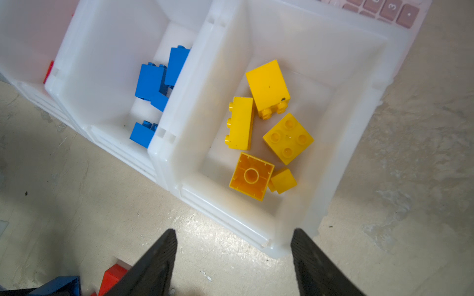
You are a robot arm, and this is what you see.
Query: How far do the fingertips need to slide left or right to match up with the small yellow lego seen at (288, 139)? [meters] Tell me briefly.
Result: 0.050 m to the right, approximately.
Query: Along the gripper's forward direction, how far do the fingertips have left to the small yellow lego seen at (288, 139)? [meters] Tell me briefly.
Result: Close to 0.071 m.
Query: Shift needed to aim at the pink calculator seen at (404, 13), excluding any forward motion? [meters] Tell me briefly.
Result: Go 0.164 m to the right and 0.121 m up.
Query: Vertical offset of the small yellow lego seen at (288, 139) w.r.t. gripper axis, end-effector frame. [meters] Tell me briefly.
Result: Approximately 0.026 m up.
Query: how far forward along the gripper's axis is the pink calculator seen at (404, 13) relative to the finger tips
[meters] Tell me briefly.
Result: Around 0.131 m forward.
